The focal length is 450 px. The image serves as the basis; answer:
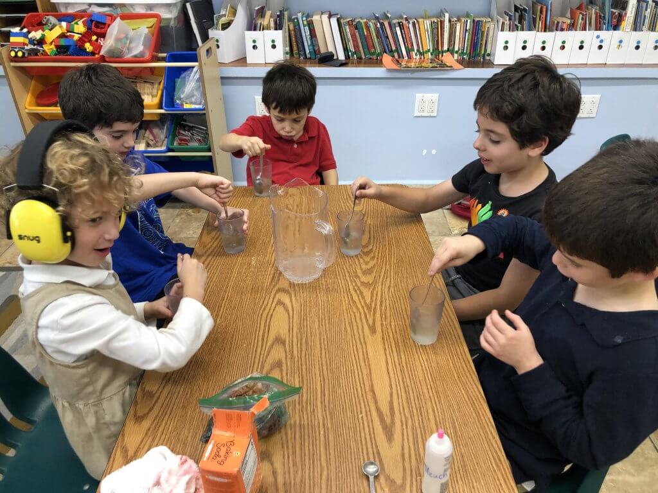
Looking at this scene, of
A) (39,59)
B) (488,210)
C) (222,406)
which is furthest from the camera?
(39,59)

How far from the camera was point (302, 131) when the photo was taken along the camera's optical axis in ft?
6.98

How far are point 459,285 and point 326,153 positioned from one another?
0.96m

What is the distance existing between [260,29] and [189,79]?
58cm

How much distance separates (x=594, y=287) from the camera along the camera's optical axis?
874 mm

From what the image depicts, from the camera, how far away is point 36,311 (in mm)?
851

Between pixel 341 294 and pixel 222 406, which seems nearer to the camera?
pixel 222 406

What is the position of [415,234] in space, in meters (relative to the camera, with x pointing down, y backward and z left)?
(-0.04, -1.44, -0.27)

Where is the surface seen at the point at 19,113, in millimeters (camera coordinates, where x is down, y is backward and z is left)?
(-854, -2914, 1983)

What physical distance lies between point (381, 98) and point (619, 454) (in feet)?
9.19

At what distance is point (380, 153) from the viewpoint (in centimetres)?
347

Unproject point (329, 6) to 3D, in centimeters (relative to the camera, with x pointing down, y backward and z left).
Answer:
(-171, -323, -1)

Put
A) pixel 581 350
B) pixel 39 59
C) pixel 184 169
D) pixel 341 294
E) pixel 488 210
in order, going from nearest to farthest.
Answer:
pixel 581 350 → pixel 341 294 → pixel 488 210 → pixel 39 59 → pixel 184 169

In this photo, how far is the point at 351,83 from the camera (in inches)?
124

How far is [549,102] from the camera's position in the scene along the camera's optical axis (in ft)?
4.35

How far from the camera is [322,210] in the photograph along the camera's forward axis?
145 centimetres

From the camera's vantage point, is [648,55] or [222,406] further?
[648,55]

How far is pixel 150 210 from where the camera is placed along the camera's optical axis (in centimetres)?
164

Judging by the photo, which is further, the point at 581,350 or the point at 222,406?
the point at 581,350

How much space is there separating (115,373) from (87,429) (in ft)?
0.45

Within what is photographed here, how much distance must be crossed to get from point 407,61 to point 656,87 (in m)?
1.75

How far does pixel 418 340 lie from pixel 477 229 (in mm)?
377

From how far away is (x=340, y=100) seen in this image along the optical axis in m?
3.22
